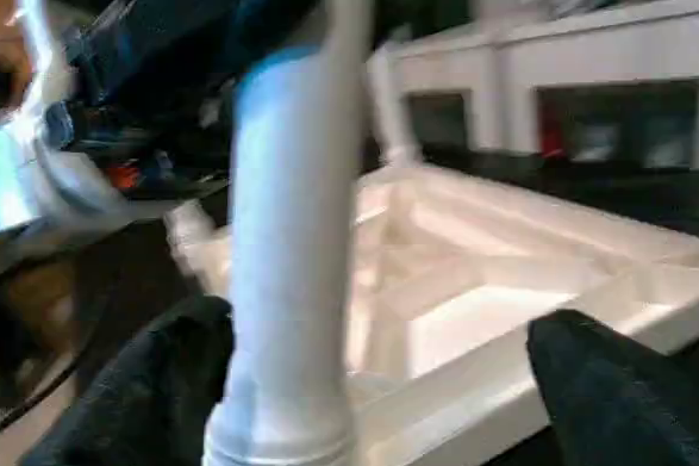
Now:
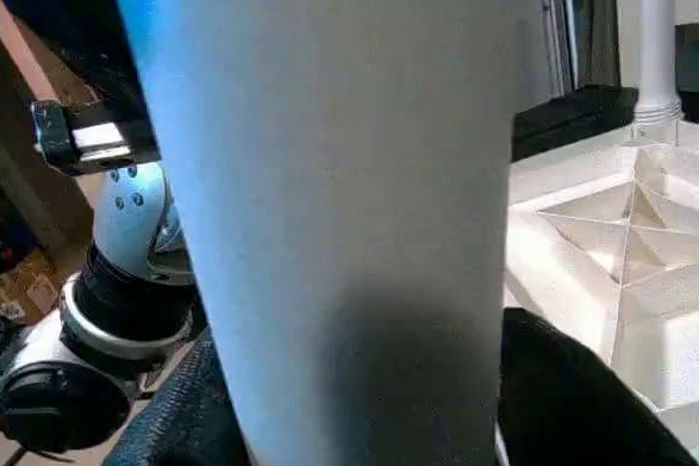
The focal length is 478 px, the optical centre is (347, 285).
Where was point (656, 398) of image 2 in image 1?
[402, 380]
